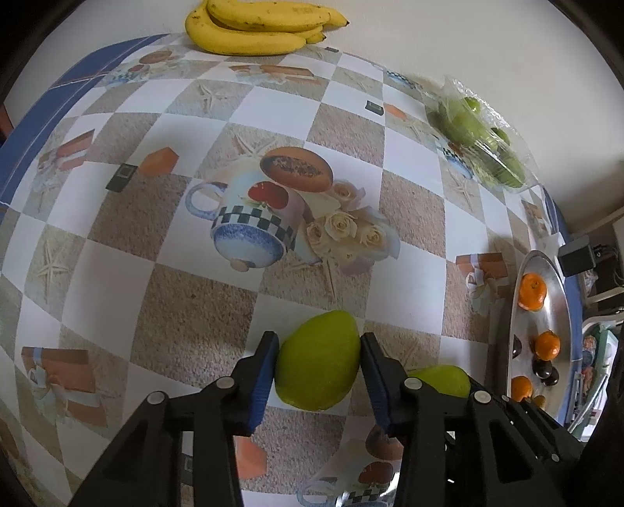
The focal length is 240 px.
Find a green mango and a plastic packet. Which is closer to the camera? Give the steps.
Green mango: pixel (317, 365), depth ≈ 9.6 cm
Plastic packet: pixel (499, 157), depth ≈ 21.1 cm
Compare the depths: 9.6 < 21.1
Closer: green mango
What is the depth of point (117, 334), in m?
0.10
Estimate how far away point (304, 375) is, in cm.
9.5
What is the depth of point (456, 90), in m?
0.20
